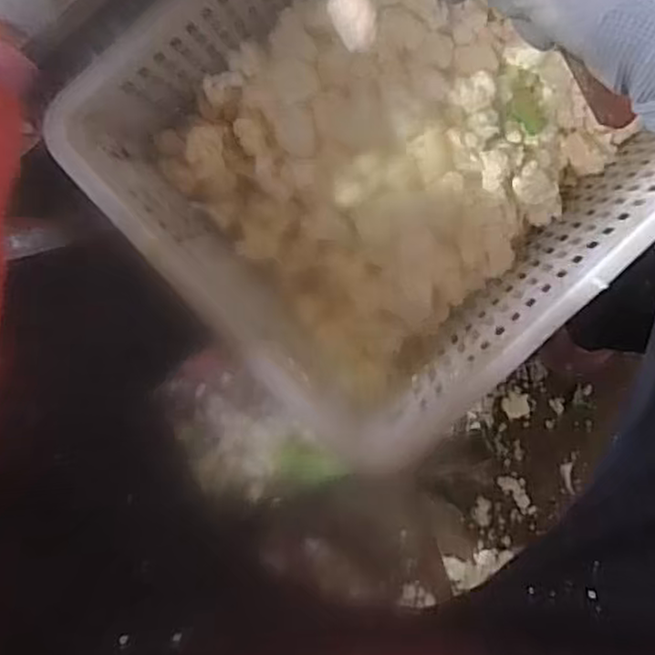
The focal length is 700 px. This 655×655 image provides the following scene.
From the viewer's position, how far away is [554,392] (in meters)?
0.772

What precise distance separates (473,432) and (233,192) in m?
0.371

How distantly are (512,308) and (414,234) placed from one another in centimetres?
11.1

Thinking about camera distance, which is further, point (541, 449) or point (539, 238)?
point (541, 449)

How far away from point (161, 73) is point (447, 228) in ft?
0.897

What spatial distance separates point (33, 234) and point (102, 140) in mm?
116

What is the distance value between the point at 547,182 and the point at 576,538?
1.066ft

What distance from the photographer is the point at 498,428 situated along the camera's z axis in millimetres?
779

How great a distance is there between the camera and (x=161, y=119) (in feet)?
2.067

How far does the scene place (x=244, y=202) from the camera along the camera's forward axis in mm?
618

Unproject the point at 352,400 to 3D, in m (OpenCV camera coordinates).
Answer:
(0.025, 0.060, 0.658)

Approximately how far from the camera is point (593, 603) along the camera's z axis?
14.46 inches

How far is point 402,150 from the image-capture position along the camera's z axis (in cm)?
58.2

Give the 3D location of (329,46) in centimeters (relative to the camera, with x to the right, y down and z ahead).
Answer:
(0.3, -24.3, 57.0)

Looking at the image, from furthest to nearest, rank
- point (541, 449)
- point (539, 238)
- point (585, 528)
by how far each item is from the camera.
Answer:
point (541, 449)
point (539, 238)
point (585, 528)

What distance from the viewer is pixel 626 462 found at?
376 millimetres

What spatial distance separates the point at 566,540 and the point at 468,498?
0.422m

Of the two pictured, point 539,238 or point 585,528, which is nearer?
point 585,528

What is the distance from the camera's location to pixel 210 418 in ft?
1.921

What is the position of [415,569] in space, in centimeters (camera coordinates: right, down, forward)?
(9.8, 25.1, 79.6)

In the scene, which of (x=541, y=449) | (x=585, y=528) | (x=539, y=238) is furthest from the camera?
(x=541, y=449)

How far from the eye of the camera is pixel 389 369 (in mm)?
658
